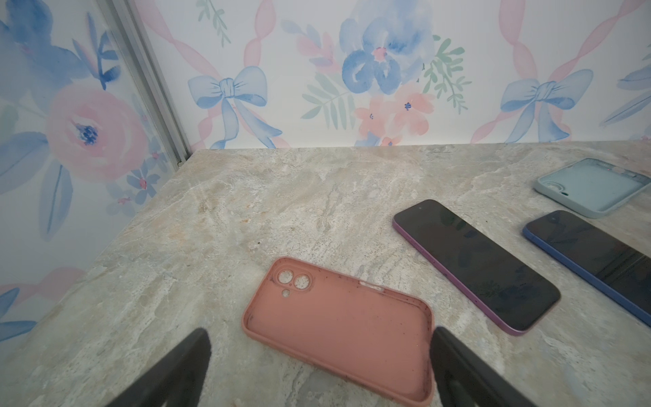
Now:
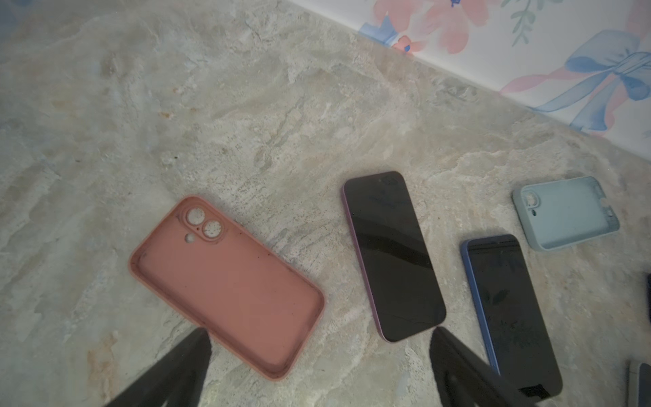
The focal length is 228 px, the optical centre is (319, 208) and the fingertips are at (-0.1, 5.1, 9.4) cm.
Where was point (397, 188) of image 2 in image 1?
[437, 208]
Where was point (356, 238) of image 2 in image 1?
[427, 253]
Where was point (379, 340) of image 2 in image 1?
[509, 337]
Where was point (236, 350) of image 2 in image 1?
[367, 386]
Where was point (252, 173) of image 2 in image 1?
[319, 236]
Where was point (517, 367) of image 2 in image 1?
out of view
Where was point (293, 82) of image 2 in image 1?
[325, 179]
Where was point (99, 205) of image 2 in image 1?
[207, 291]
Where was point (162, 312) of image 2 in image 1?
[278, 367]
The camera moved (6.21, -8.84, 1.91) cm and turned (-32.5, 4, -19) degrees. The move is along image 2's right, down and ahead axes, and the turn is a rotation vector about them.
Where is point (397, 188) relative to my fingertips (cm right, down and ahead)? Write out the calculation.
Same point in image 1: (437, 208)
Lens distortion: small
Corrected for the turn = (437, 208) rotated by (32.5, -4, 19) degrees = (446, 112)
Shift in y = 112 - 188 = -76 px
Pixels from centre = 112 - 208 = -96 px
Depth = (focal length × move down - pixels from centre × move ahead) / shift = (228 × (-8.84) - (-96) × 1.91) / (-76) = (-2015.52 - (-183.36)) / (-76) = -1832.16 / (-76) = 24.1 cm
Right of the camera = (x - centre x) × depth / focal length = (397 - 319) × 24.1 / 228 = 8.2 cm
Down from the camera = (y - centre y) × depth / focal length = (188 - 208) × 24.1 / 228 = -2.1 cm
Offset = (right, down, depth) - fingertips = (8.2, -2.1, 24.1) - (-0.1, 5.1, 9.4) = (8.3, -7.2, 14.7) cm
Would closing now pinch that exact spot? no
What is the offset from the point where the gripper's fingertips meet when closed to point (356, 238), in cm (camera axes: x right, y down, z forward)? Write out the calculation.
Same point in image 1: (427, 253)
Lens distortion: small
Corrected for the turn = (427, 253) rotated by (32.5, -4, 19) degrees = (411, 153)
Shift in y = 153 - 238 = -85 px
Pixels from centre = 153 - 208 = -55 px
Depth = (focal length × move down - pixels from centre × move ahead) / shift = (228 × (-8.84) - (-55) × 1.91) / (-85) = (-2015.52 - (-105.05)) / (-85) = -1910.47 / (-85) = 22.5 cm
Right of the camera ≈ 3.6 cm
Down from the camera ≈ 2.8 cm
Offset = (right, down, depth) - fingertips = (3.6, 2.8, 22.5) - (-0.1, 5.1, 9.4) = (3.7, -2.3, 13.1) cm
Would closing now pinch that exact spot? no
